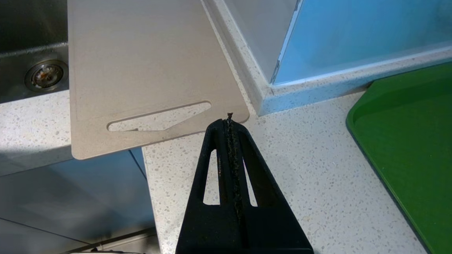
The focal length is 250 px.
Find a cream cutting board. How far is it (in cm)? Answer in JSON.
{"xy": [149, 67], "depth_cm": 39.8}
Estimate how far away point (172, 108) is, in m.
0.36
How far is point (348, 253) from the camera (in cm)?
26.5
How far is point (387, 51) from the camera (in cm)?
31.8
